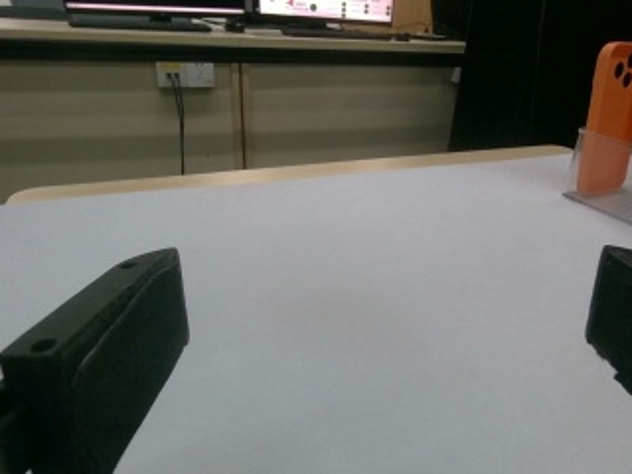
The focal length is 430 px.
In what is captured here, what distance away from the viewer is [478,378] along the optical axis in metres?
0.220

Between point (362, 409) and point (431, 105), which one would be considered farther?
point (431, 105)

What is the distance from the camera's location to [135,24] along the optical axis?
1.495 metres

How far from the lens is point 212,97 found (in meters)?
1.445

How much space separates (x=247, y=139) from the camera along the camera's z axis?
1.566 m

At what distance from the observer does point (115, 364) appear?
2.73 inches

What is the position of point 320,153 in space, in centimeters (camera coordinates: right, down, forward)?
(2.2, -33.2, 170.3)

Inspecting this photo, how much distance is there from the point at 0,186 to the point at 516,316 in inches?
59.44

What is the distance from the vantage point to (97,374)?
6.5 cm

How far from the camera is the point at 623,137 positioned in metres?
0.433

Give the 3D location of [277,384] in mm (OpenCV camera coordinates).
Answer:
(-19, 73, 215)

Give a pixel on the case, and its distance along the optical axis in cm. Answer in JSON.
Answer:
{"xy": [617, 113], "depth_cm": 42.2}

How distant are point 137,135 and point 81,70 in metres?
0.228

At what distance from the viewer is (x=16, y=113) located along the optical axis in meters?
1.261

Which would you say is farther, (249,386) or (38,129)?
(38,129)

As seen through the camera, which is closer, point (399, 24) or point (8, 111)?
point (8, 111)

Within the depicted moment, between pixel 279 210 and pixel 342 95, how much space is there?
4.402 ft

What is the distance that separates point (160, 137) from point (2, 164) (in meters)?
0.441
